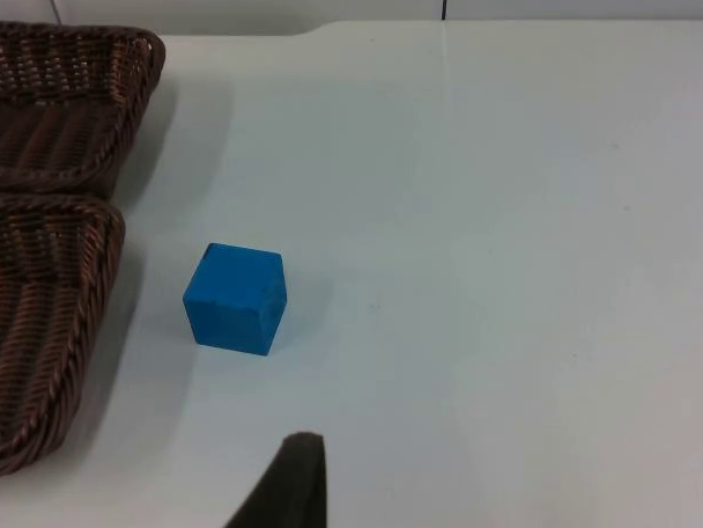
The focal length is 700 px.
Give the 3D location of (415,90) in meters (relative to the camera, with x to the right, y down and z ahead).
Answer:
(0.059, -0.160, 0.661)

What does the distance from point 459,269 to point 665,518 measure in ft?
0.69

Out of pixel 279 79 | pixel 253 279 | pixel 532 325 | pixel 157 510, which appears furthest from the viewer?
pixel 279 79

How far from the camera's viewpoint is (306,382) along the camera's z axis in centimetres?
45.2

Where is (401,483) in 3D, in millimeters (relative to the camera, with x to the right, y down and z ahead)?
(29, 127, 405)

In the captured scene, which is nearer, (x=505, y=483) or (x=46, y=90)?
(x=505, y=483)

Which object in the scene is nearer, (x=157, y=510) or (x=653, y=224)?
(x=157, y=510)

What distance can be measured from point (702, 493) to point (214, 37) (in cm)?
59.1

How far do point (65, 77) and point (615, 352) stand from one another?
49.5 cm

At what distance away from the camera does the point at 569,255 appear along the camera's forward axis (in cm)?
52.2

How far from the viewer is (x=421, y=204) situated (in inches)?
22.07

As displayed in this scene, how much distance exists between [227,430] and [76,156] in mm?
275

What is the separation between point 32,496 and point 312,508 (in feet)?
1.24

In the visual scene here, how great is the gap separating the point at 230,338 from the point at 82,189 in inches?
5.82

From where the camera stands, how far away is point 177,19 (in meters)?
0.75

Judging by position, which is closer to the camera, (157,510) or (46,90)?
(157,510)

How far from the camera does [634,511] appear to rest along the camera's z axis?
393mm

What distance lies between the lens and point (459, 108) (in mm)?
643

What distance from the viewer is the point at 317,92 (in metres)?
0.66

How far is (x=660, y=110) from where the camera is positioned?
63.6 centimetres

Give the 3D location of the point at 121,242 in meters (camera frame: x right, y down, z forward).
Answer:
(-0.146, -0.013, 0.452)

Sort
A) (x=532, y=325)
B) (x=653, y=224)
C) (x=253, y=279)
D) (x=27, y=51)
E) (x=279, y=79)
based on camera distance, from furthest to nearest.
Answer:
1. (x=279, y=79)
2. (x=27, y=51)
3. (x=653, y=224)
4. (x=532, y=325)
5. (x=253, y=279)

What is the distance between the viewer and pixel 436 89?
26.05 inches
